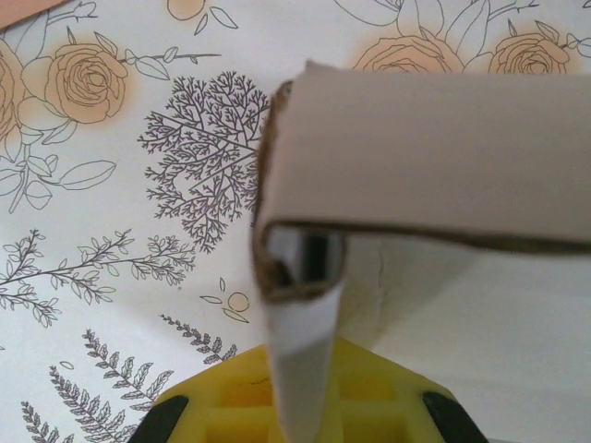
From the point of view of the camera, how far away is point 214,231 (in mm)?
125

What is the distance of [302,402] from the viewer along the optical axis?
62 mm

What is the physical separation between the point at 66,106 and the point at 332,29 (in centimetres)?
9.3

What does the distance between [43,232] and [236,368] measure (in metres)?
0.096

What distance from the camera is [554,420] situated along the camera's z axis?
0.134 metres

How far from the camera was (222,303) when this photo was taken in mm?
128

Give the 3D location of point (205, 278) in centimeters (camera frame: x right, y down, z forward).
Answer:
(-3.3, 2.0, 12.7)

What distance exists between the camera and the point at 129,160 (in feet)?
0.401

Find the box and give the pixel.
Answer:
(434, 157)

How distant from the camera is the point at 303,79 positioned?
0.389ft

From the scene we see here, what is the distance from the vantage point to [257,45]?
11.8cm

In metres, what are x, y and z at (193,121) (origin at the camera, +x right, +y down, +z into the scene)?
(-0.035, -0.034, 0.121)

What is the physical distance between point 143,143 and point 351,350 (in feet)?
0.310

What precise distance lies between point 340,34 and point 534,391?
145 millimetres

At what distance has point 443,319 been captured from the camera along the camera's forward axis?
0.127 meters
